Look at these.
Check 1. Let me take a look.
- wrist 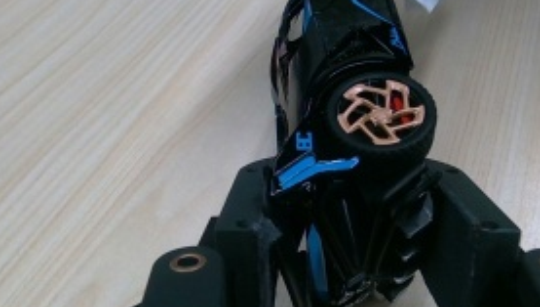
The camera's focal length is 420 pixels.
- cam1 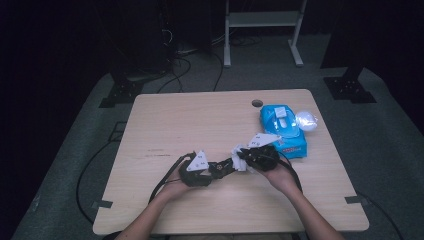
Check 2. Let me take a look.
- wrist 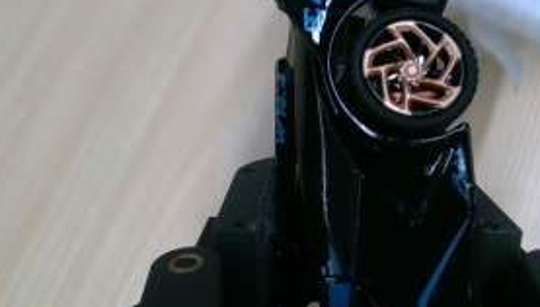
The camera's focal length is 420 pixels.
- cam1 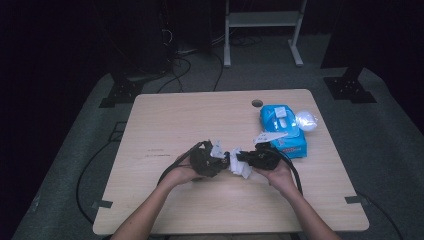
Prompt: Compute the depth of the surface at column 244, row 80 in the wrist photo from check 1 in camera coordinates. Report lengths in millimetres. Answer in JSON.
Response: {"result_mm": 195}

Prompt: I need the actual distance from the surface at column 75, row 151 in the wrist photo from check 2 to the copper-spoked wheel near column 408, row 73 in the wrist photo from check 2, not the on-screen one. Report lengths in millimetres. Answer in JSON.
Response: {"result_mm": 153}

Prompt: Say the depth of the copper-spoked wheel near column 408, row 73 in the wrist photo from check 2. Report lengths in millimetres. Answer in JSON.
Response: {"result_mm": 62}

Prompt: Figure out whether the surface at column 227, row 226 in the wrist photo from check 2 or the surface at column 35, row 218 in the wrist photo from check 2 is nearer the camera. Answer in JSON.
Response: {"result": "surface at column 227, row 226 in the wrist photo from check 2"}

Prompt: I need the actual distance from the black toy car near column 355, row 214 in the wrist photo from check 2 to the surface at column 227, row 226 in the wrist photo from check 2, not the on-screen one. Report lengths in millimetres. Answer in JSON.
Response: {"result_mm": 22}

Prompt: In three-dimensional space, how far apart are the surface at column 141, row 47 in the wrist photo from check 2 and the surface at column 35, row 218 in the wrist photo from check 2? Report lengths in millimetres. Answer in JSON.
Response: {"result_mm": 80}

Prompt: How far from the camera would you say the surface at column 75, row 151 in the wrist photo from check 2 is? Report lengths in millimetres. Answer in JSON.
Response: {"result_mm": 179}

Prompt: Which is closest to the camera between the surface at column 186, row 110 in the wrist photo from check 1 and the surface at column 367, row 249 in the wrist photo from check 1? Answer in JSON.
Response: {"result": "surface at column 367, row 249 in the wrist photo from check 1"}

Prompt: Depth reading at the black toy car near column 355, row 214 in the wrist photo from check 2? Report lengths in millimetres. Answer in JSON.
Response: {"result_mm": 71}

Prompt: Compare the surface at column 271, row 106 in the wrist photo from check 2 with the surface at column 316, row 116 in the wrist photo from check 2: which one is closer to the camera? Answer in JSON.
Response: {"result": "surface at column 316, row 116 in the wrist photo from check 2"}

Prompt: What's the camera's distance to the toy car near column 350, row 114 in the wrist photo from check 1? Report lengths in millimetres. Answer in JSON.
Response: {"result_mm": 75}

